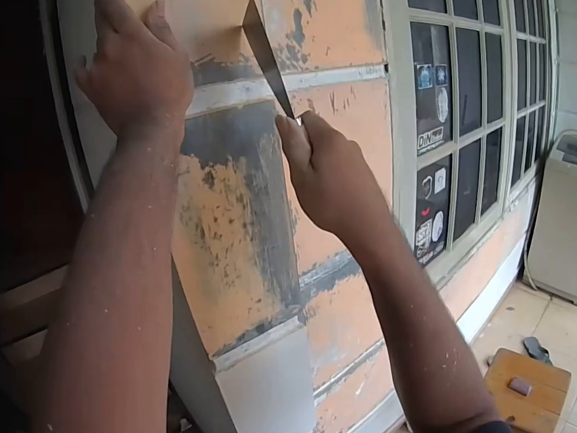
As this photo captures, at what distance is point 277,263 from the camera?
46.6cm

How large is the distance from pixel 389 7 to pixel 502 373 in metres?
1.04

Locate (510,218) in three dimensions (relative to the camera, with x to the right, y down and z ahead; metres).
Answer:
(1.032, 0.014, 1.445)

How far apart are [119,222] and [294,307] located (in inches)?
13.46

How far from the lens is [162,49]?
0.27 metres

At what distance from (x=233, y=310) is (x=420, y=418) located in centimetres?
26.1

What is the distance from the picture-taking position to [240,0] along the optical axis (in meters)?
0.33

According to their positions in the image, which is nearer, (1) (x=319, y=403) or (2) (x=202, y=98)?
(2) (x=202, y=98)

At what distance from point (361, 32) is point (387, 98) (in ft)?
0.46

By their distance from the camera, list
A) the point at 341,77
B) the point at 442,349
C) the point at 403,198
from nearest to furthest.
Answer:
the point at 442,349
the point at 341,77
the point at 403,198

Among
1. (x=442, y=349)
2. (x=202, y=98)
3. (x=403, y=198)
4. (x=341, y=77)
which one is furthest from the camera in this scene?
(x=403, y=198)

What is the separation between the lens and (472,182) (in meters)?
1.05

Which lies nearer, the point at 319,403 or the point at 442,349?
the point at 442,349

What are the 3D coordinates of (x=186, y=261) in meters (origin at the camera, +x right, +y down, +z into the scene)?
(-0.112, 0.050, 0.385)

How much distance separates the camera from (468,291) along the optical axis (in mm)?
1279

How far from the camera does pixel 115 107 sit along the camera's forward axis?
26.4cm

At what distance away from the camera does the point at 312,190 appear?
0.29 meters

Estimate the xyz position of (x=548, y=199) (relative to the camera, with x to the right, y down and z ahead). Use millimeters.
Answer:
(1458, -86, 1625)

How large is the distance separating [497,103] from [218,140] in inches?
44.77

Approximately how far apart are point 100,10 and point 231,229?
273 mm

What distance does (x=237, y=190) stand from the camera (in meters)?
0.40

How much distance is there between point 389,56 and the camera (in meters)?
0.61

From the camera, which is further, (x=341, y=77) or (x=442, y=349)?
(x=341, y=77)
